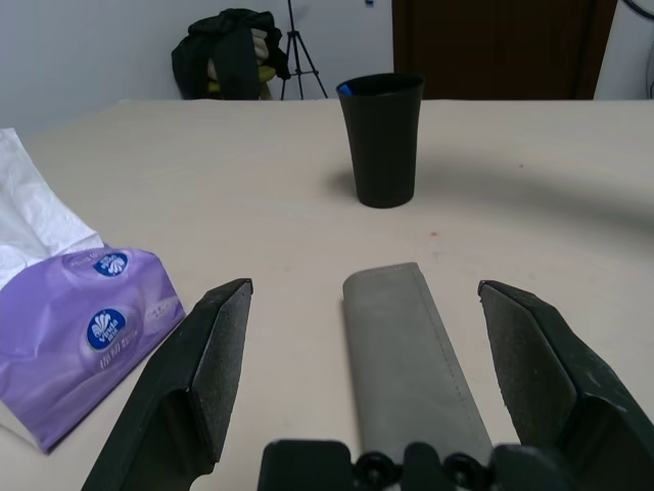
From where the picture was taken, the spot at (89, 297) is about 24.3 centimeters away.
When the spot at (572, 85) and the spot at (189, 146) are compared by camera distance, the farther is the spot at (572, 85).
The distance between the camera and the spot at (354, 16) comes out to 209.9 centimeters.
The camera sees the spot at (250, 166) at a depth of 55.2 centimeters.
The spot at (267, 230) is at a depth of 40.0 centimeters.
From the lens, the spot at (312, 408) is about 22.9 centimeters away.
